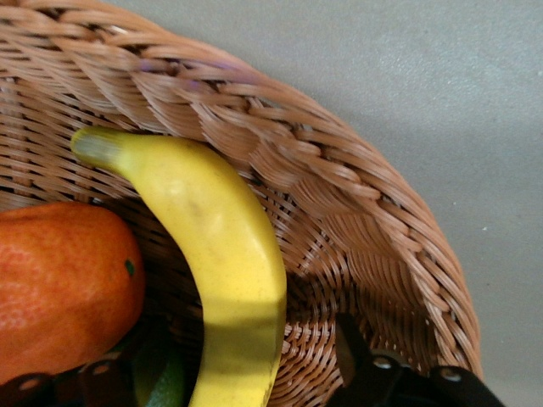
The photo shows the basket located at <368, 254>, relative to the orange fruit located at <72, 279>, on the right.
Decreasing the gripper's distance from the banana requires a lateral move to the left.
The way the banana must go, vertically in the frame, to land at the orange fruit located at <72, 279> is down.
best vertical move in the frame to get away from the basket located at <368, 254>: down
